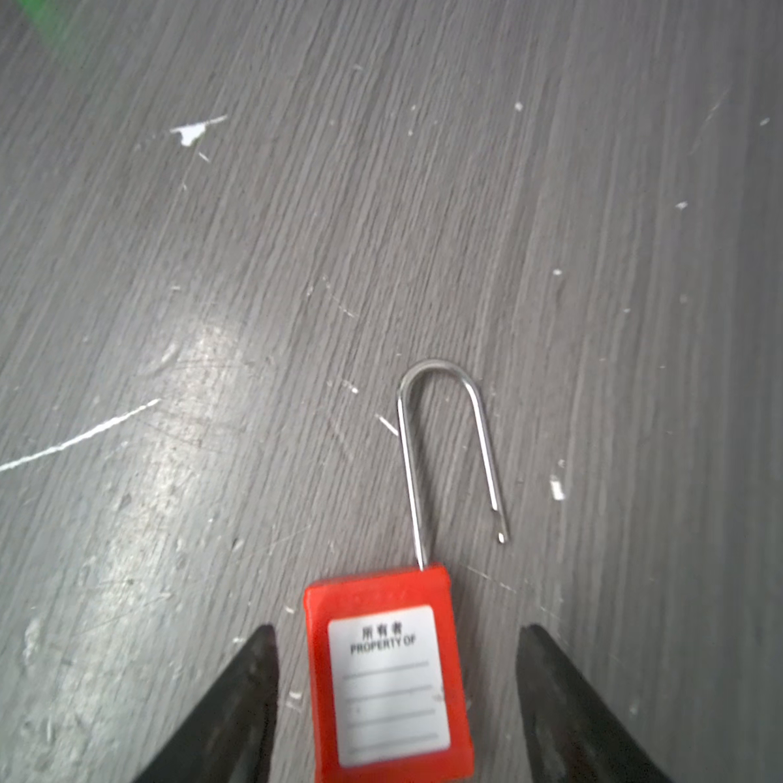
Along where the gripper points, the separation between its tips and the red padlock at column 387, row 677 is 1 cm.
